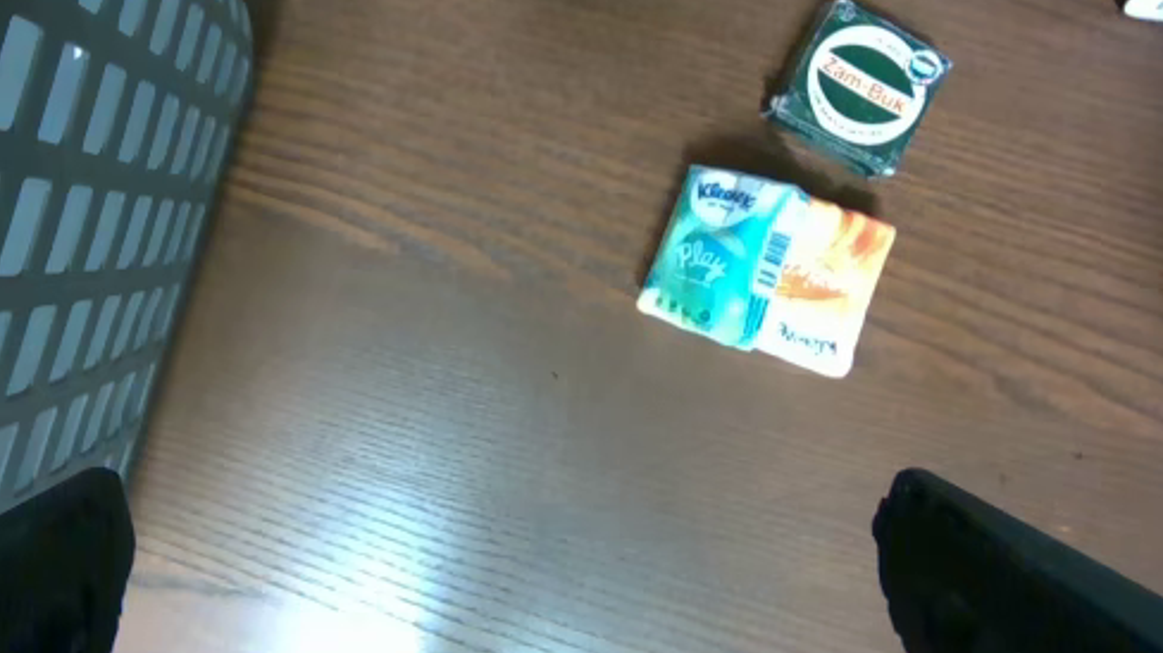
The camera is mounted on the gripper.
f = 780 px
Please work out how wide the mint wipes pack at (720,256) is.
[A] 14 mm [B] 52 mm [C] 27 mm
B

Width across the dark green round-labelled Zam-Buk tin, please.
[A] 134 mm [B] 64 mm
B

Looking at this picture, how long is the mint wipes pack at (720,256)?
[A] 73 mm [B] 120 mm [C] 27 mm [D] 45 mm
A

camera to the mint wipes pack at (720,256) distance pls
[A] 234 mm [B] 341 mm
B

